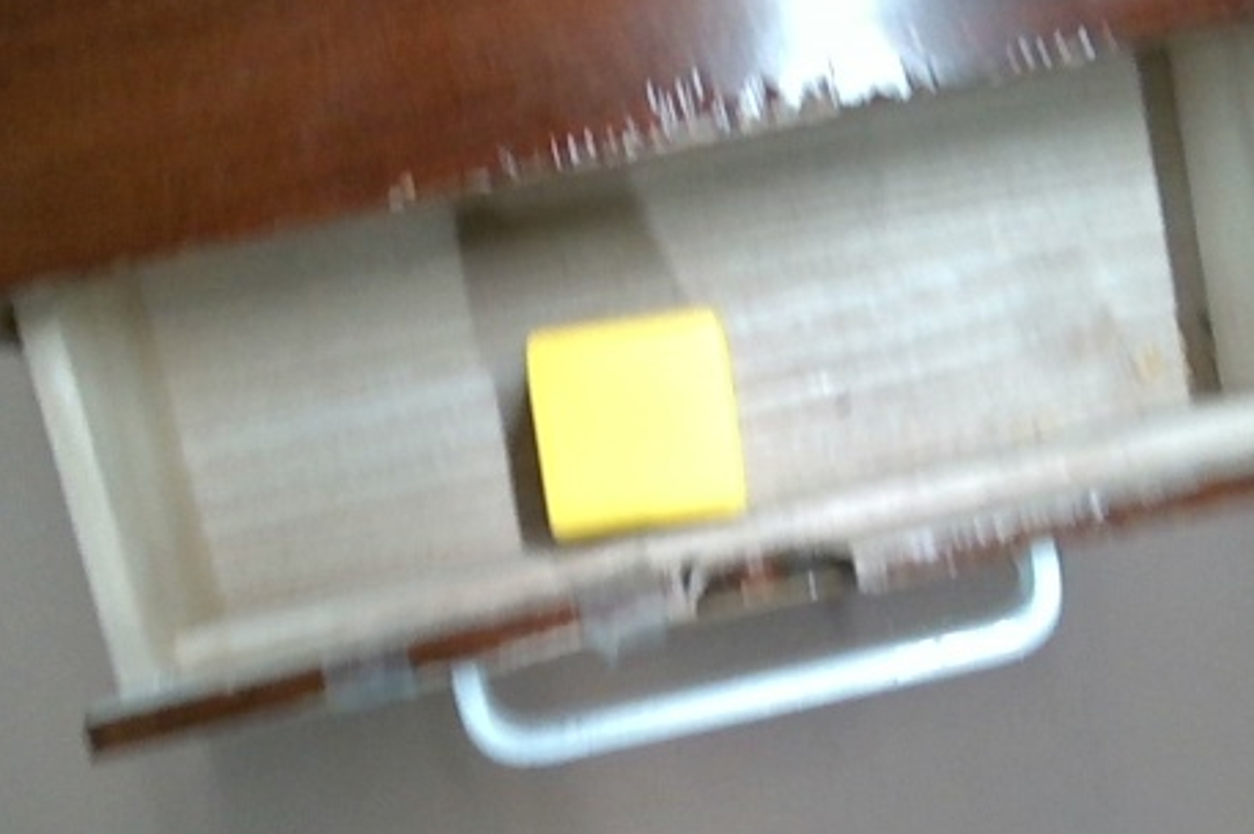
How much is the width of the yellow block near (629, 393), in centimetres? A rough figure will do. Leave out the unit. 5
